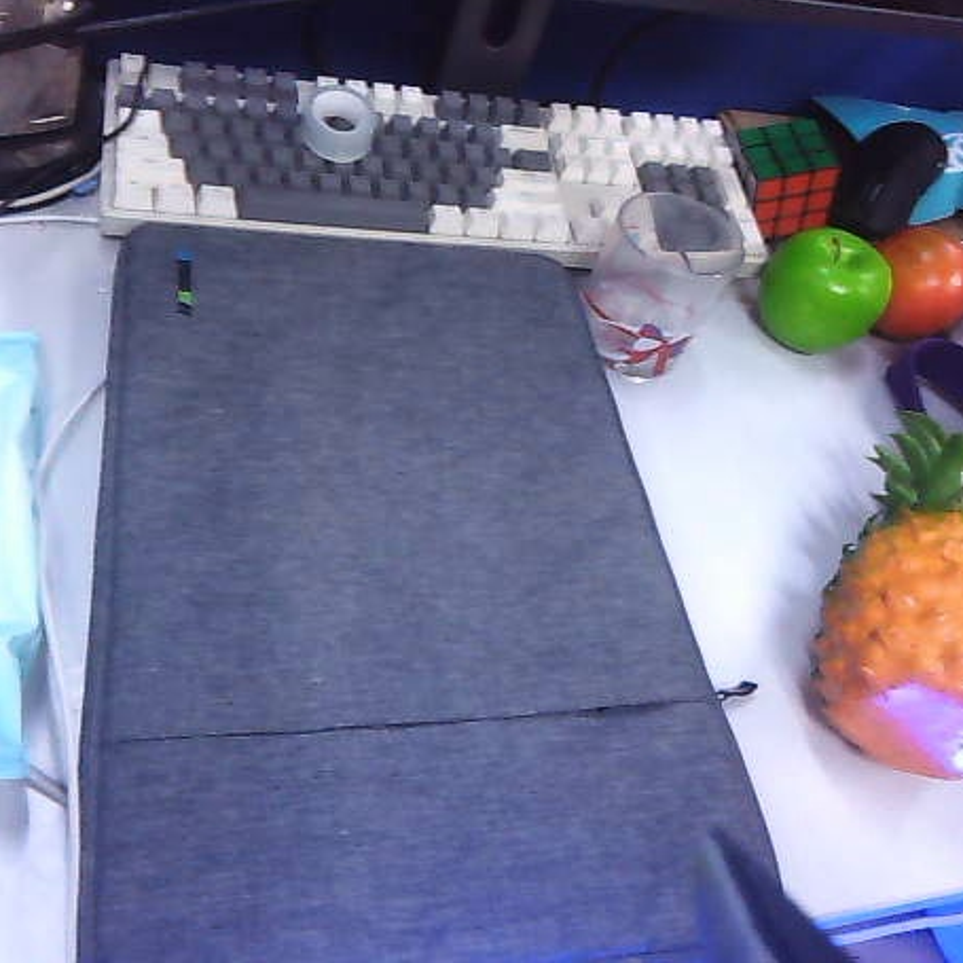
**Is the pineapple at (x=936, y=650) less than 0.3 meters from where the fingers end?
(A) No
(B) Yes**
(A)

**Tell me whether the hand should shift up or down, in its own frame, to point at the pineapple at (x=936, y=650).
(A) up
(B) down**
(B)

